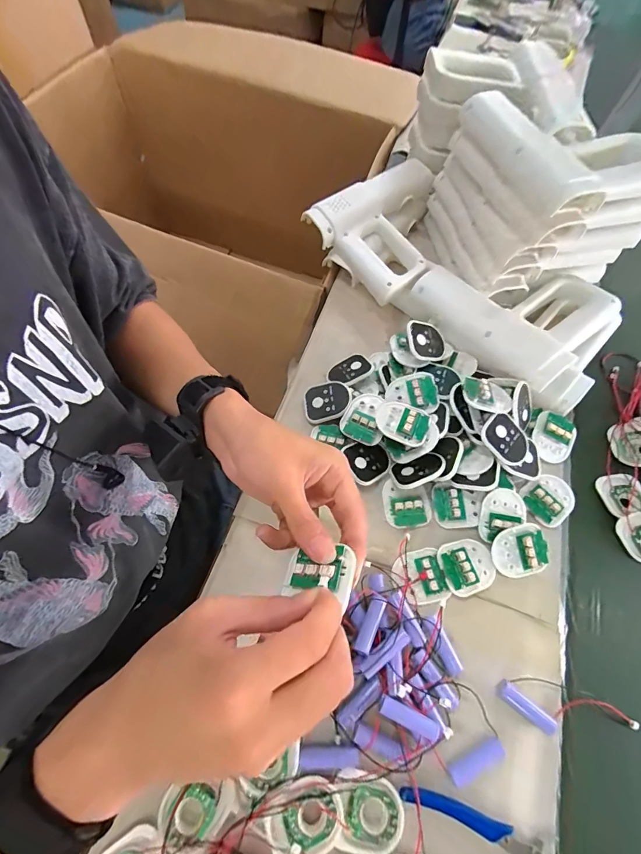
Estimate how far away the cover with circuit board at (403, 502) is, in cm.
41.1
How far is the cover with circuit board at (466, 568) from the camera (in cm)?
38.3
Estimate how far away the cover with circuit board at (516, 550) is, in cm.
38.5
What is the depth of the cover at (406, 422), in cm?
41.9
